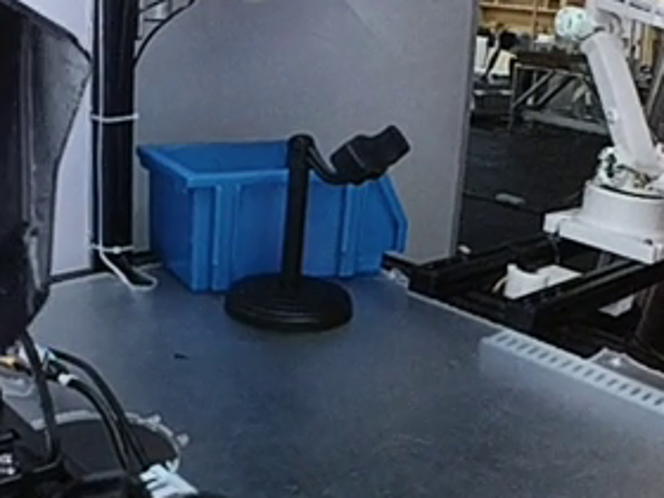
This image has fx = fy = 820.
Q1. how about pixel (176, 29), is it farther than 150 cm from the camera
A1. No

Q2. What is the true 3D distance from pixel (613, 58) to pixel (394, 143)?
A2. Roughly 38.4 cm

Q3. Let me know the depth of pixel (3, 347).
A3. Roughly 13.4 cm

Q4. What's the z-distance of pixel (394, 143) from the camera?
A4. Roughly 65.4 cm

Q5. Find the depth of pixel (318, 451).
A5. Roughly 48.7 cm

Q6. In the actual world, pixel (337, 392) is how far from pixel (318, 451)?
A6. Roughly 8.4 cm

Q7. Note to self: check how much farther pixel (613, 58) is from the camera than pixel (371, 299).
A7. Roughly 12.6 cm

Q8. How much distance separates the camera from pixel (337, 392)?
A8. Roughly 56.7 cm

